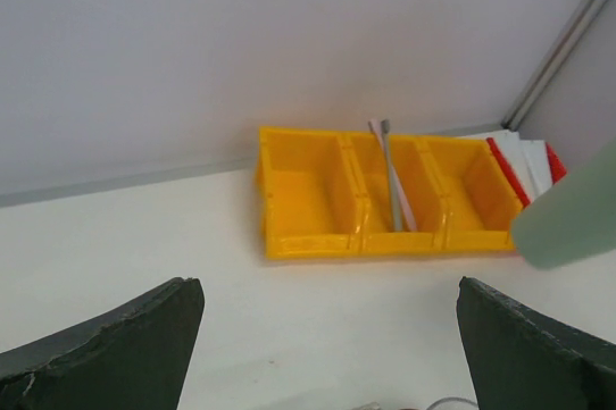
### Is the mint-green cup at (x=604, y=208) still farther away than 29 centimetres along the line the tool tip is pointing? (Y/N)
N

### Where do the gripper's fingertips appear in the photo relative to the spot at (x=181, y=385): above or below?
Above

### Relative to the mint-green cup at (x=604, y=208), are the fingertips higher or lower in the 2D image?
Lower

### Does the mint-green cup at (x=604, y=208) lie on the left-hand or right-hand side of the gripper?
Right

